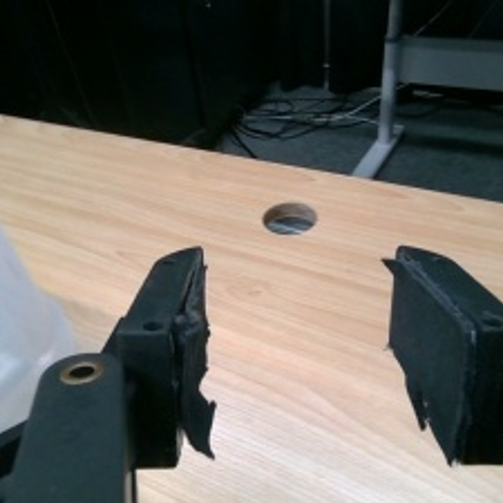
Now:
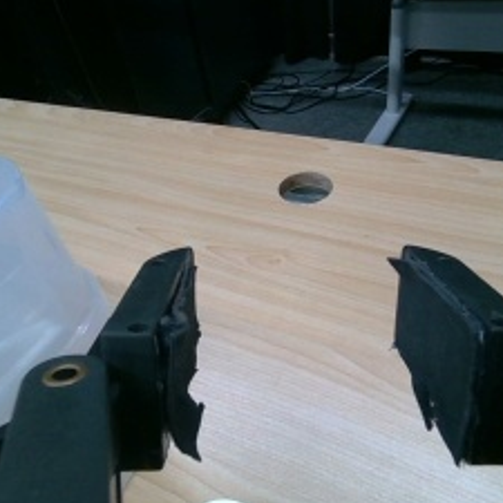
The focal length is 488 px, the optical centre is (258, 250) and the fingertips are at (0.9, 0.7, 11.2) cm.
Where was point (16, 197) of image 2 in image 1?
out of view
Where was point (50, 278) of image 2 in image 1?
[11, 309]
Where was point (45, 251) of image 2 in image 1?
[7, 280]
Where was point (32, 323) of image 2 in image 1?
out of view
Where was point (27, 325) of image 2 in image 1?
out of view
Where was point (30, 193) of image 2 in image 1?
out of view
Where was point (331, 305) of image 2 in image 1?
[310, 340]
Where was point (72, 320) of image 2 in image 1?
[33, 352]
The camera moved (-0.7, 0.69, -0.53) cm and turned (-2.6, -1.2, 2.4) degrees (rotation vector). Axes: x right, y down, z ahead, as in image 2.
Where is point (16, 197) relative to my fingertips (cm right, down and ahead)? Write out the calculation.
Match in image 1: out of view, so can't triangulate
Depth by eye ≈ 17.4 cm
Right of the camera = (x − centre x) × depth / focal length = (16 − 258) × 17.4 / 488 = -8.6 cm
Down from the camera = (y − centre y) × depth / focal length = (197 − 250) × 17.4 / 488 = -1.9 cm
From the fingertips = (right, down, depth) − fingertips = (-8.6, -1.9, 17.4) − (0.9, 0.7, 11.2) = (-9.5, -2.6, 6.2) cm
If I closed now, would that point be between the fingertips? no
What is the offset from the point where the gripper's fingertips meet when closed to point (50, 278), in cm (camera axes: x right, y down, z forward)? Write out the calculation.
Match in image 1: (11, 309)
Lens distortion: small
Corrected for the turn = (11, 309) rotated by (2.6, 1.2, -2.4) degrees = (27, 296)
Disparity in x = 27 − 50 = -23 px
Pixels from centre = 27 − 258 = -231 px
Depth = (focal length × move right − pixels from centre × move ahead) / disparity = (488 × (-0.7) − (-231) × (-0.53)) / (-23) = (-341.6 − 122.43) / (-23) = -464.03 / (-23) = 20.2 cm
Right of the camera = (x − centre x) × depth / focal length = (50 − 258) × 20.2 / 488 = -8.6 cm
Down from the camera = (y − centre y) × depth / focal length = (278 − 250) × 20.2 / 488 = 1.2 cm
From the fingertips = (right, down, depth) − fingertips = (-8.6, 1.2, 20.2) − (0.9, 0.7, 11.2) = (-9.5, 0.5, 9.0) cm
If I closed now, would that point be between the fingertips? no
